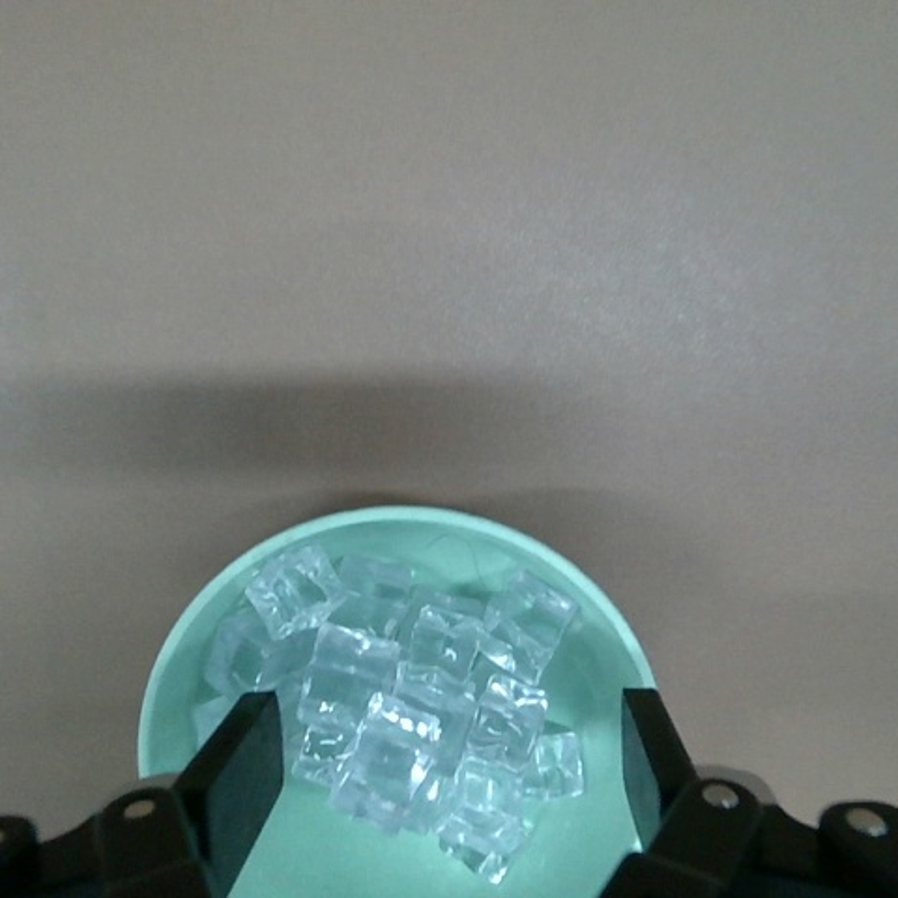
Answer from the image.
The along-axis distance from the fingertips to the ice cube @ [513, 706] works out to 1.9 inches.
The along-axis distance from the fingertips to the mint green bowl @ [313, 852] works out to 1.7 inches.
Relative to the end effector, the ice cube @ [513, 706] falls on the right.
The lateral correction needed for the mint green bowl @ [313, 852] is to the left.
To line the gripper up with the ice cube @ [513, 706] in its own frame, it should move 0.6 inches right and 0.8 inches down.
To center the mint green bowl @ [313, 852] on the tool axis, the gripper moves 1.7 inches left and 2.5 inches down.
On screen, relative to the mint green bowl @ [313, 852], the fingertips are higher.
